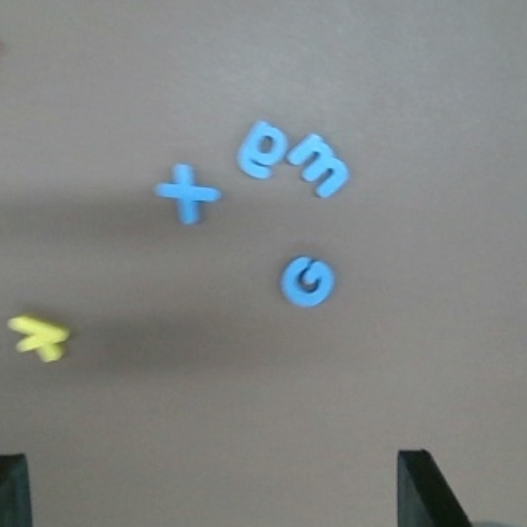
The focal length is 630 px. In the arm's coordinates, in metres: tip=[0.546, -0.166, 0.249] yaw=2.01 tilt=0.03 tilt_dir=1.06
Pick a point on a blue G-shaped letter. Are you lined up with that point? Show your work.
Blue G-shaped letter: pixel (307, 280)
Spot straight below the gripper: (227, 271)
Offset right in the picture ≈ 0.052 m
Offset up in the picture ≈ -0.005 m
Picture right, in the arm's axes = (cos(yaw), sin(yaw)) = (cos(2.01), sin(2.01)) = (-0.425, 0.905)
Picture up, in the arm's axes = (-sin(yaw), cos(yaw)) = (-0.905, -0.425)
Move = offset right × picture right + offset up × picture up = 0.052 × (-0.425, 0.905) + (-0.005) × (-0.905, -0.425) = (-0.018, 0.049) m
New position = tip + move = (0.546, -0.166) + (-0.018, 0.049) = (0.528, -0.117) m
Length of the move = √((-0.018)² + 0.049²) = 0.052 m
Lined up (within 0.02 m)? 0.052 ≥ 0.02, so no
